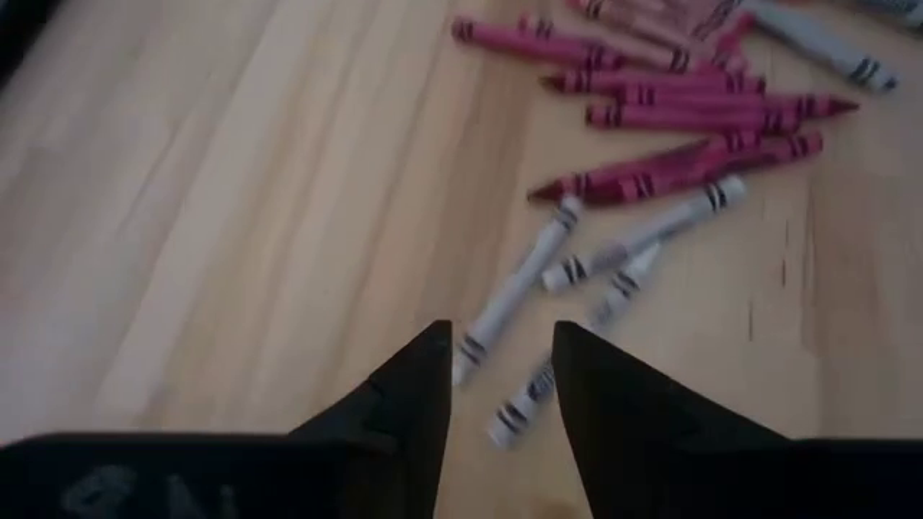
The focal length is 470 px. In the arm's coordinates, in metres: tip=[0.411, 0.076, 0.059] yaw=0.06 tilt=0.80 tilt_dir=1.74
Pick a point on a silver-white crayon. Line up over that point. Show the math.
Silver-white crayon: pixel (822, 45)
Spot straight below the gripper: (513, 390)
Gap right in the image ~ 0.133 m
Gap up in the image ~ 0.135 m
Image right, in the arm's axes = (cos(yaw), sin(yaw)) = (cos(0.06), sin(0.06)) = (0.998, 0.060)
Image up, in the arm's axes = (-sin(yaw), cos(yaw)) = (-0.060, 0.998)
Move = gap right * image right + gap up * image up = 0.133 * (0.998, 0.060) + 0.135 * (-0.060, 0.998) = (0.125, 0.143) m
Goal = tip + move = (0.411, 0.076) + (0.125, 0.143) = (0.536, 0.219) m
Distance to move = sqrt(0.125**2 + 0.143**2) = 0.190 m
Lined up already (within 0.02 m)? 0.190 >= 0.02, so no
